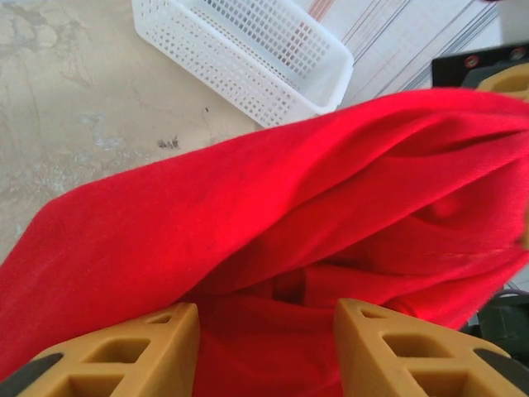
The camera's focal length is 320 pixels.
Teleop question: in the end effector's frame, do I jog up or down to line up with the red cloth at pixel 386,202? Shift up.
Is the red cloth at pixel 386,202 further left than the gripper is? nope
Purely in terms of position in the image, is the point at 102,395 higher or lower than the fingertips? The point at 102,395 is lower in the image.
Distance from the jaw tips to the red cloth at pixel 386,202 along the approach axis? 0.008 metres more.
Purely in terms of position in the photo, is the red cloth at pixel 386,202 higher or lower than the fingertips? In the photo, the red cloth at pixel 386,202 appears higher than the fingertips.
